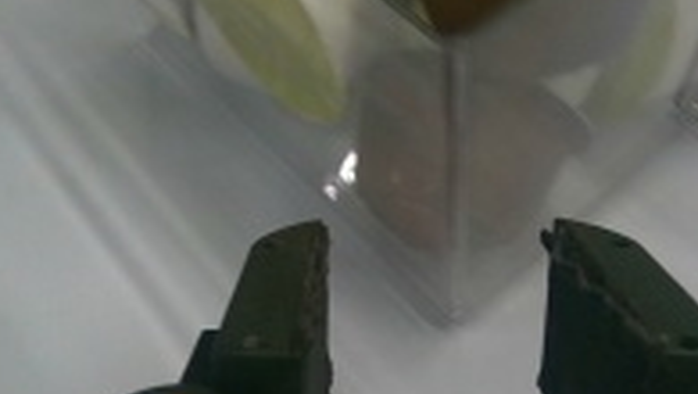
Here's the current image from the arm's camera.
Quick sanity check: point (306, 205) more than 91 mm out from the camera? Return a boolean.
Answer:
true
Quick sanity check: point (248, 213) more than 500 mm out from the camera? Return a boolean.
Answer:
false
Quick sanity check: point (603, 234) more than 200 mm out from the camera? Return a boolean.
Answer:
false
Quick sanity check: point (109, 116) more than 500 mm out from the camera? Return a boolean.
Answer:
false
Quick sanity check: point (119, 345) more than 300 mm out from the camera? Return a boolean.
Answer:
false
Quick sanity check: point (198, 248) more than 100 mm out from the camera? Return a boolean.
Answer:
true
